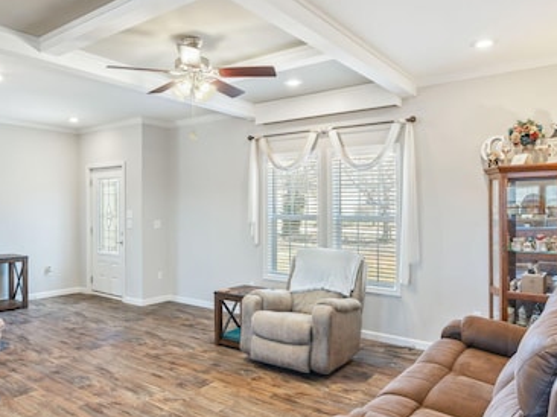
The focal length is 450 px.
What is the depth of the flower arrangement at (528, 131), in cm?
363.1
